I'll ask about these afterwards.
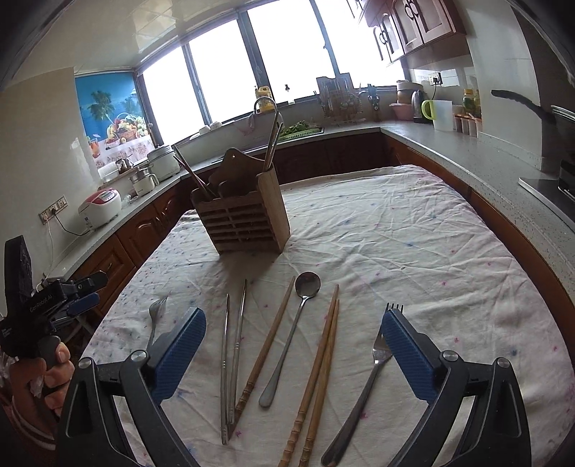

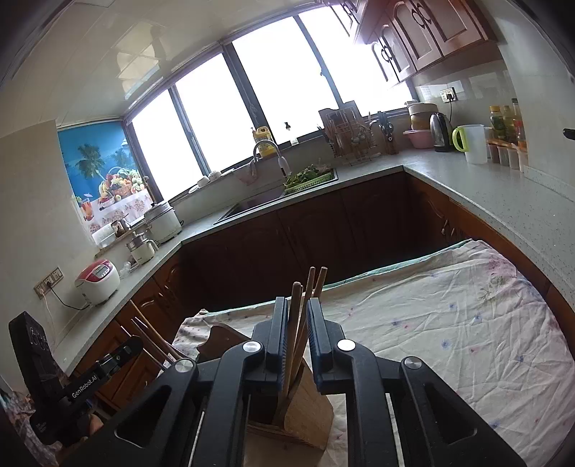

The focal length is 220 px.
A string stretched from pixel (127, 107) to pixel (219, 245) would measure 2000 mm.
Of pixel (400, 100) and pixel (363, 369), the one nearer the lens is pixel (363, 369).
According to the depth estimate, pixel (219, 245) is 1338 mm from the camera.
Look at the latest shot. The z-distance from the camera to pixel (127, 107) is 1516 mm.
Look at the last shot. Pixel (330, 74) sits 1359 mm from the camera.
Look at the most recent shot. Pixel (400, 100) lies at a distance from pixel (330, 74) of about 594 mm.
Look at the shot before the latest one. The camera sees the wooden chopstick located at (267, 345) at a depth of 233 mm.
